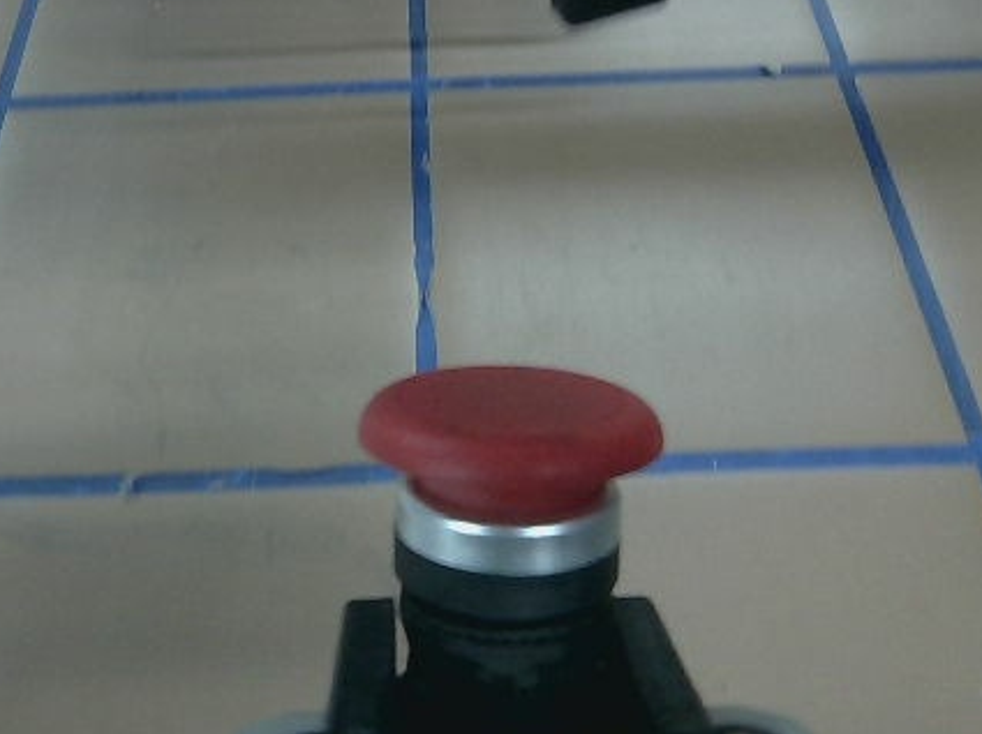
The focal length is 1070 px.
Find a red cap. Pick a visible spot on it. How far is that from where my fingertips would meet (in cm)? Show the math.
Where the fingertips would meet: at (496, 664), depth: about 16.0 cm
Red cap: at (502, 444), depth: about 12.6 cm
Ahead = object depth - fingertip depth = 12.6 - 16.0 = -3.4 cm
Right of the fingertips: about -0.2 cm
Down from the fingertips: about -3.8 cm
Distance = sqrt(ahead^2 + right^2 + down^2) = sqrt((-3.4)^2 + (-0.2)^2 + (-3.8)^2) = 5.1 cm
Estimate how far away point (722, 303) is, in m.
0.515
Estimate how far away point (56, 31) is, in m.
0.649
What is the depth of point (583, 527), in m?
0.129
